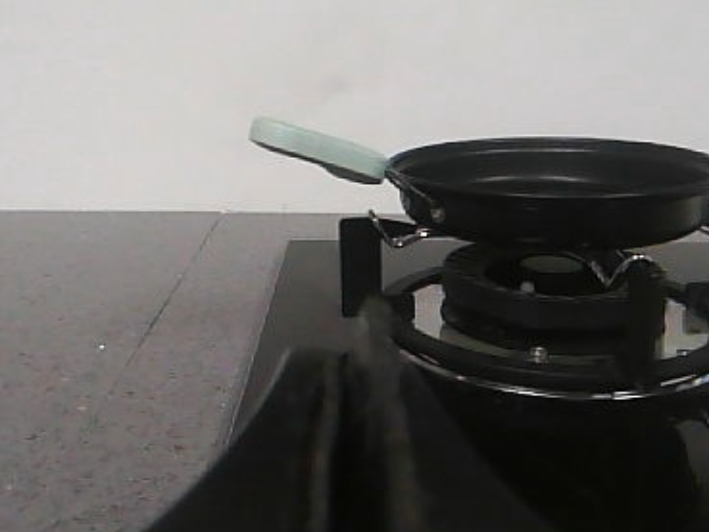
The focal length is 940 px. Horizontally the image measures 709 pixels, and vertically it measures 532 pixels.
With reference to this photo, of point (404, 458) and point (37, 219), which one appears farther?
point (37, 219)

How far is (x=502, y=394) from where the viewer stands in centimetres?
40.5

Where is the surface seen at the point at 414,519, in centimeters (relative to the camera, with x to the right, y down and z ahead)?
(0.5, 2.1, 7.9)

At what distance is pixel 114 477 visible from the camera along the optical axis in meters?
0.357

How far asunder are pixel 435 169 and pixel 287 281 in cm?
12.3

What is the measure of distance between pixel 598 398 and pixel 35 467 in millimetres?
226

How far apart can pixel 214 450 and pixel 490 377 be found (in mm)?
123

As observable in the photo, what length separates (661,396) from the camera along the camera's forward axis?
40.7 centimetres

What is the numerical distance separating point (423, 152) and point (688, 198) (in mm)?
161

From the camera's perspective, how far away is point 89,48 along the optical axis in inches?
28.37

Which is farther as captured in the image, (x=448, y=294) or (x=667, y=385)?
(x=448, y=294)

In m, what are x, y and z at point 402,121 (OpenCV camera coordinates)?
(0.038, -0.114, 0.736)

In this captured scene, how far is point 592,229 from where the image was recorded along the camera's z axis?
393 millimetres

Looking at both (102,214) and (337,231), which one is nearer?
(337,231)

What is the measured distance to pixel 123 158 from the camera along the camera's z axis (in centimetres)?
74.9

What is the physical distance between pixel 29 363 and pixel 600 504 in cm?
27.6

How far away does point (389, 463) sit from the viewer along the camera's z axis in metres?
0.091

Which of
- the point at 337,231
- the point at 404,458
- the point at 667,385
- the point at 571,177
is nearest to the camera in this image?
the point at 404,458

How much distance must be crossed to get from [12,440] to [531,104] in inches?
18.99

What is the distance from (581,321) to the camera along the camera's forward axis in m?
0.427

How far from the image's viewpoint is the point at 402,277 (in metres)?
0.536

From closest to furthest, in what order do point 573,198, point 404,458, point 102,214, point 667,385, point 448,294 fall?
point 404,458 < point 573,198 < point 667,385 < point 448,294 < point 102,214

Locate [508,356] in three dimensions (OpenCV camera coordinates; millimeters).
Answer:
(69, 40, 426)
